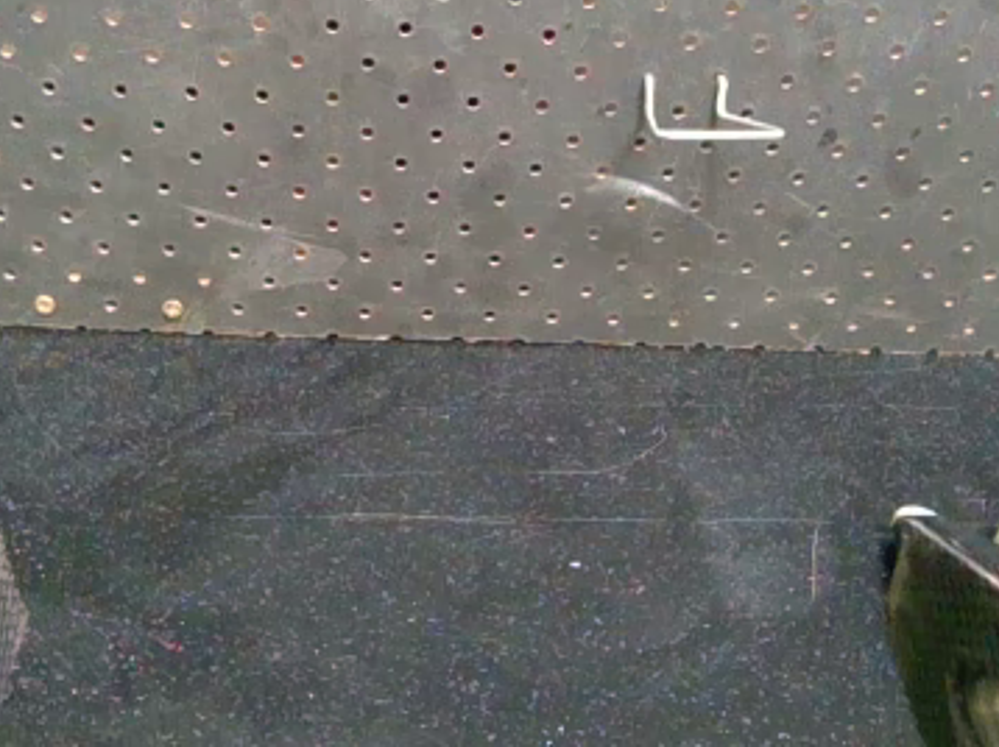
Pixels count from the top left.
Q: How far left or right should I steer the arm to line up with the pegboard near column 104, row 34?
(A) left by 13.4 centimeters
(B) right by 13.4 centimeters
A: (A) left by 13.4 centimeters
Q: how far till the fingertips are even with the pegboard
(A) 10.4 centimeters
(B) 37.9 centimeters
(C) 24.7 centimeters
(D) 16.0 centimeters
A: (C) 24.7 centimeters
